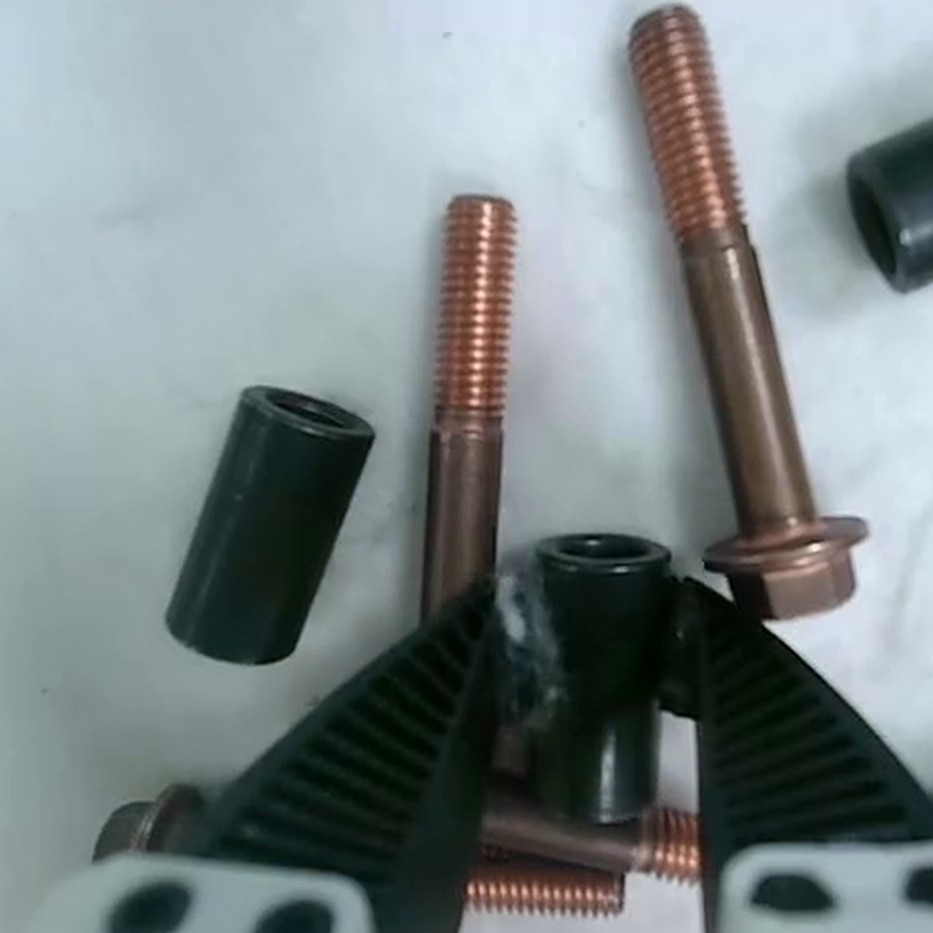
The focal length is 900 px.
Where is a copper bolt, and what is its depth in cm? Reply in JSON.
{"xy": [787, 566], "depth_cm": 11.9}
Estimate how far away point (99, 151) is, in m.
0.129
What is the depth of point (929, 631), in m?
0.135
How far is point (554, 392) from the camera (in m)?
0.135
